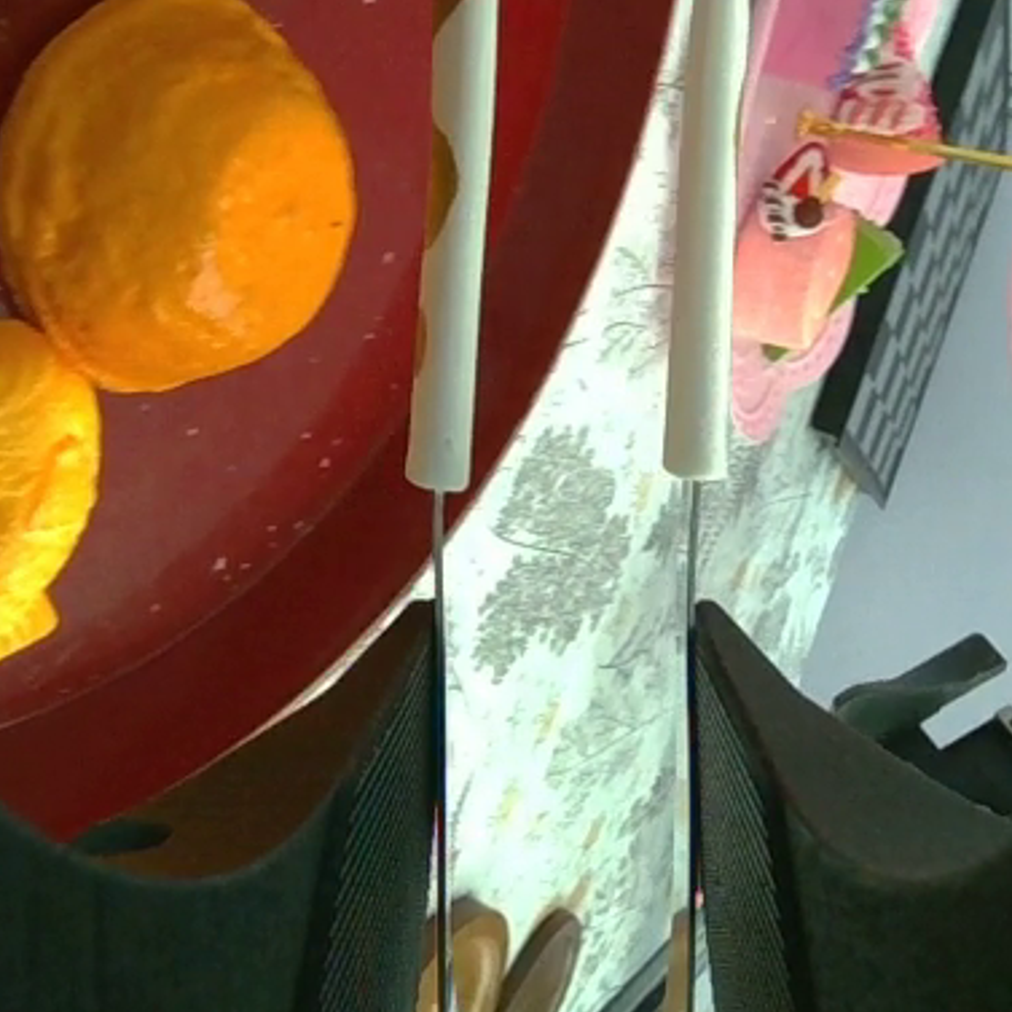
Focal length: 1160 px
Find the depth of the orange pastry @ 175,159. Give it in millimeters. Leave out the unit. 156
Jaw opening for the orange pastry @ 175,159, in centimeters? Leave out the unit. 5.3
